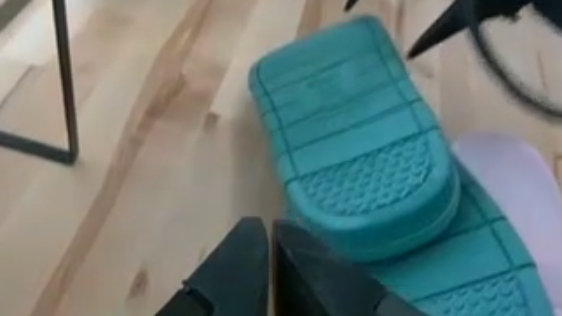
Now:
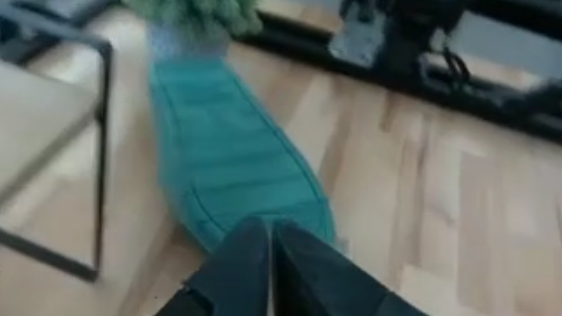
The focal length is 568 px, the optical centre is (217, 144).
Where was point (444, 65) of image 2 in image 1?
out of view
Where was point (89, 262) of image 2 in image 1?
[65, 146]
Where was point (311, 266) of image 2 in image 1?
on the gripper
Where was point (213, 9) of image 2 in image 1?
out of view
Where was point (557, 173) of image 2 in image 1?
[538, 22]
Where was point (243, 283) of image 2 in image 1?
on the gripper
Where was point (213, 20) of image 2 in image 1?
out of view
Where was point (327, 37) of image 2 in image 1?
out of view
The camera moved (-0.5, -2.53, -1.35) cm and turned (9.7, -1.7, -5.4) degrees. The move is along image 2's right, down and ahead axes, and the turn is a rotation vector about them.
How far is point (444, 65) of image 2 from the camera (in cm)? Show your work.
Match in image 1: out of view, so can't triangulate
Depth by eye ~ 68.0 cm
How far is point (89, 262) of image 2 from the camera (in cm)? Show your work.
Match in image 1: (65, 146)
Lens distortion: small
Corrected for the turn = (65, 146) rotated by (-9.7, 1.7, 5.4) degrees = (77, 229)
Disparity in y = 229 - 262 = -33 px
Pixels from centre = 229 - 144 = 85 px
Depth = (focal length * move down - pixels from centre * move ahead) / disparity = (568 * (-2.53) - 85 * (-1.35)) / (-33) = (-1437.04 - (-114.75)) / (-33) = -1322.29 / (-33) = 40.1 cm
